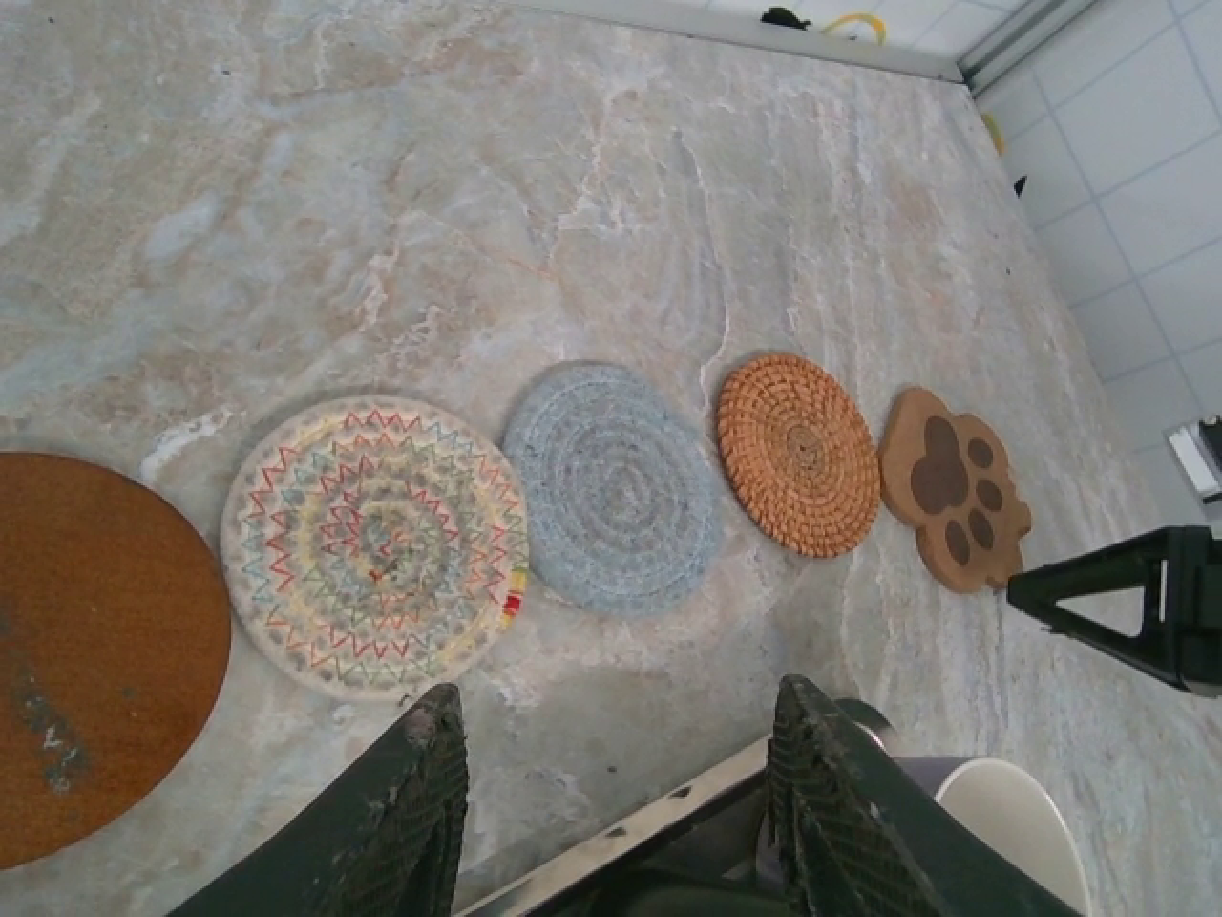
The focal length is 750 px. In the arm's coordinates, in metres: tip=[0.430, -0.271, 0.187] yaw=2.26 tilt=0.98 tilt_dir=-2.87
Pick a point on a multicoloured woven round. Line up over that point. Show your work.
Multicoloured woven round: pixel (377, 541)
Going straight down, the gripper lands at: (332, 744)
Error right in the picture ≈ 0.005 m
Error up in the picture ≈ 0.066 m
Picture right, in the arm's axes = (cos(yaw), sin(yaw)) = (cos(2.26), sin(2.26)) = (-0.636, 0.772)
Picture up, in the arm's axes = (-sin(yaw), cos(yaw)) = (-0.772, -0.636)
Move = error right × picture right + error up × picture up = 0.005 × (-0.636, 0.772) + 0.066 × (-0.772, -0.636) = (-0.054, -0.038) m
Target = tip + move = (0.430, -0.271) + (-0.054, -0.038) = (0.376, -0.309) m
Distance to move = √((-0.054)² + (-0.038)²) = 0.066 m
Lined up to begin with (within 0.02 m)? 0.066 ≥ 0.02, so no
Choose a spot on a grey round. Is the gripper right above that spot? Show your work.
Grey round: pixel (611, 491)
Going straight down, the gripper lands at: (332, 744)
Error right in the picture ≈ 0.098 m
Error up in the picture ≈ 0.100 m
Picture right, in the arm's axes = (cos(yaw), sin(yaw)) = (cos(2.26), sin(2.26)) = (-0.636, 0.772)
Picture up, in the arm's axes = (-sin(yaw), cos(yaw)) = (-0.772, -0.636)
Move = error right × picture right + error up × picture up = 0.098 × (-0.636, 0.772) + 0.100 × (-0.772, -0.636) = (-0.140, 0.012) m
Target = tip + move = (0.430, -0.271) + (-0.140, 0.012) = (0.290, -0.259) m
Distance to move = √((-0.140)² + 0.012²) = 0.141 m
Lined up (within 0.02 m)? 0.141 ≥ 0.02, so no
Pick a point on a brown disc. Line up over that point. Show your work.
Brown disc: pixel (86, 650)
Going straight down, the gripper lands at: (332, 744)
Error right in the picture ≈ -0.070 m
Error up in the picture ≈ 0.023 m
Picture right, in the arm's axes = (cos(yaw), sin(yaw)) = (cos(2.26), sin(2.26)) = (-0.636, 0.772)
Picture up, in the arm's axes = (-sin(yaw), cos(yaw)) = (-0.772, -0.636)
Move = error right × picture right + error up × picture up = -0.070 × (-0.636, 0.772) + 0.023 × (-0.772, -0.636) = (0.027, -0.069) m
Target = tip + move = (0.430, -0.271) + (0.027, -0.069) = (0.457, -0.340) m
Distance to move = √(0.027² + (-0.069)²) = 0.074 m
Lined up to begin with (within 0.02 m)? 0.074 ≥ 0.02, so no
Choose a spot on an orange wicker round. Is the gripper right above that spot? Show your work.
Orange wicker round: pixel (799, 453)
Going straight down, the gripper lands at: (332, 744)
Error right in the picture ≈ 0.206 m
Error up in the picture ≈ 0.138 m
Picture right, in the arm's axes = (cos(yaw), sin(yaw)) = (cos(2.26), sin(2.26)) = (-0.636, 0.772)
Picture up, in the arm's axes = (-sin(yaw), cos(yaw)) = (-0.772, -0.636)
Move = error right × picture right + error up × picture up = 0.206 × (-0.636, 0.772) + 0.138 × (-0.772, -0.636) = (-0.238, 0.071) m
Target = tip + move = (0.430, -0.271) + (-0.238, 0.071) = (0.192, -0.200) m
Distance to move = √((-0.238)² + 0.071²) = 0.248 m
Lined up (within 0.02 m)? 0.248 ≥ 0.02, so no
